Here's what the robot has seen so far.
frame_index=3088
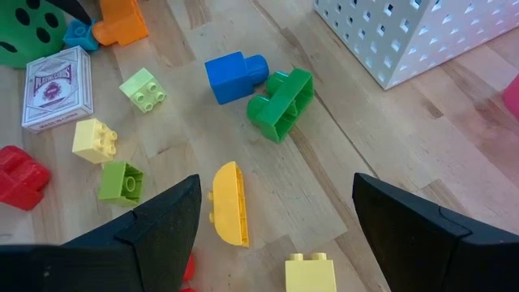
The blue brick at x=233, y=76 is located 0.164 m from the end effector's fingertips.
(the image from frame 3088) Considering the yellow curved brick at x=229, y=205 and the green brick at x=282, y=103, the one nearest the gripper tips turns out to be the yellow curved brick.
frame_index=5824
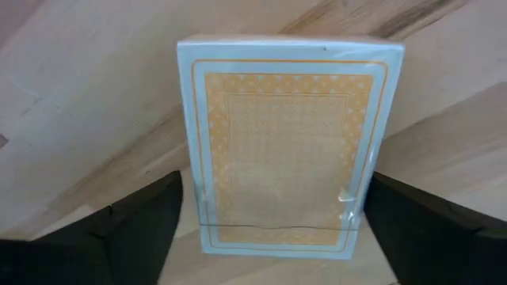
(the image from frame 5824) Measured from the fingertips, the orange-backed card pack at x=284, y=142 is 0.031 m away.
